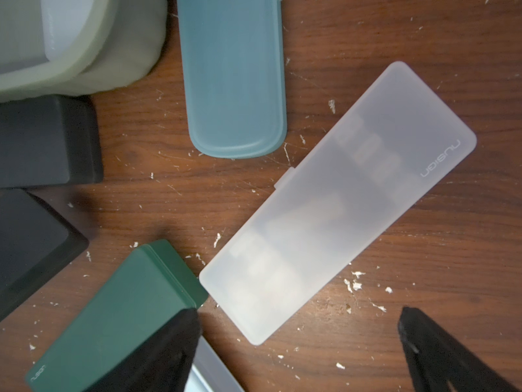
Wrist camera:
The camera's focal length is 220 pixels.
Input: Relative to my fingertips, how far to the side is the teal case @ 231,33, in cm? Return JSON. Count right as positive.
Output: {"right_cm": -4.2}
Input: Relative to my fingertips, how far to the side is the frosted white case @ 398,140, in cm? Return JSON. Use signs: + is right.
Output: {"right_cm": 6.9}
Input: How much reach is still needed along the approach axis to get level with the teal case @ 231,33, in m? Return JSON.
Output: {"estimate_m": 0.127}
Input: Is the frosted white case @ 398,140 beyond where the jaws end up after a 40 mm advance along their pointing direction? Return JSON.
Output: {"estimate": true}
